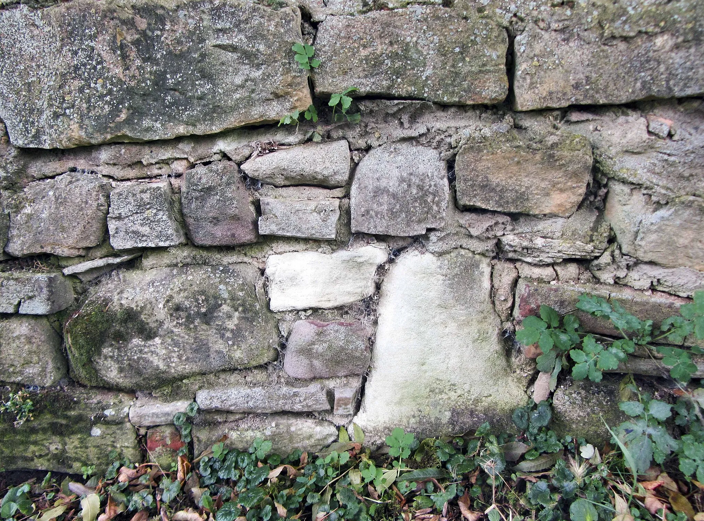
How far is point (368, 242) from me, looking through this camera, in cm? Approximately 84.2 centimetres
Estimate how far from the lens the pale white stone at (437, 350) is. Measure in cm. Approximately 83.3 centimetres
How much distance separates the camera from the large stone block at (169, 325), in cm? Approximately 84.1 centimetres
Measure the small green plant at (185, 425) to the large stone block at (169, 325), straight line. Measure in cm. Approximately 18.0 centimetres
